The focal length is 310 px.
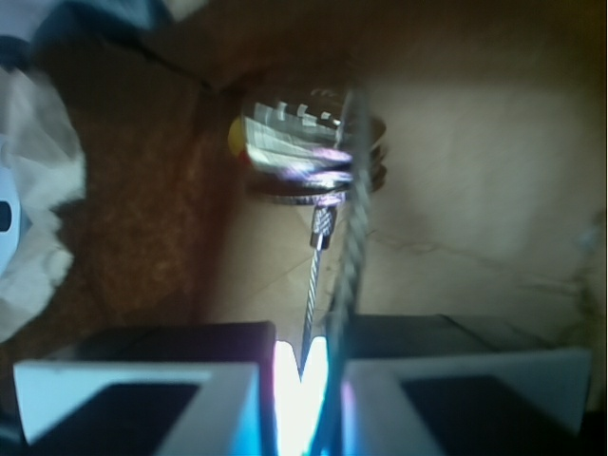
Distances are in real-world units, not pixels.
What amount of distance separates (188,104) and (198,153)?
0.027m

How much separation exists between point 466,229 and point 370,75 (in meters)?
0.084

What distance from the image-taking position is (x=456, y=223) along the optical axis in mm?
140

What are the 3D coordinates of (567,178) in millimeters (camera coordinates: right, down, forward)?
(118, -23, 122)

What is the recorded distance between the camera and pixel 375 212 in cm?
15.3

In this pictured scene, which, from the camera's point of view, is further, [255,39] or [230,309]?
[230,309]

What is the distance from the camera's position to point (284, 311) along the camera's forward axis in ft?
0.557

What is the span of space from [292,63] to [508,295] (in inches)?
5.86

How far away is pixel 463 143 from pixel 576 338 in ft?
0.325

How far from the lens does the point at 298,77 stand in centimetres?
15.7

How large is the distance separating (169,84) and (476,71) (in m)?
0.142

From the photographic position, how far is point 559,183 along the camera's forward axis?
4.87 inches

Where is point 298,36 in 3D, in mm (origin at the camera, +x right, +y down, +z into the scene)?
(4, -87, 136)

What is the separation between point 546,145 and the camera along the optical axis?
12.4cm

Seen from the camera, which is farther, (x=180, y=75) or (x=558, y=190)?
(x=180, y=75)

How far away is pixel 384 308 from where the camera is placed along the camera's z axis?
15.4 centimetres

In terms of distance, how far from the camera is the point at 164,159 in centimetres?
16.5

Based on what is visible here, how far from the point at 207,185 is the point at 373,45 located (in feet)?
0.372

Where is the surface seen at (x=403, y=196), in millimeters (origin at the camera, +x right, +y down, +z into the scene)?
(54, -17, 148)

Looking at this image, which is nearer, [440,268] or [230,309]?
[440,268]

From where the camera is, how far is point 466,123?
0.135 metres
